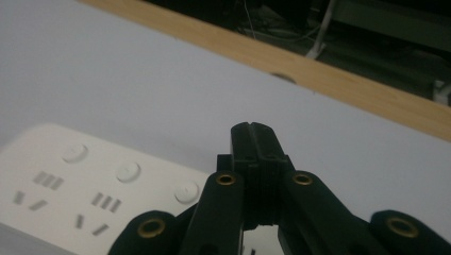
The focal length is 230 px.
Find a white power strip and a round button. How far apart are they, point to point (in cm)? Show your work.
White power strip: pixel (80, 183), depth ≈ 13.0 cm
Round button: pixel (127, 172), depth ≈ 13.6 cm
Offset across the image ≈ 2.5 cm
Depth offset = 13.6 − 13.0 = 0.6 cm
Distance = √(offset across the image² + depth offset²) = √(2.5² + 0.6²) = 2.6 cm
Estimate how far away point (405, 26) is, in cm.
106.5
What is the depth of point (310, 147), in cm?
20.0
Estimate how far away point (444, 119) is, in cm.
24.2
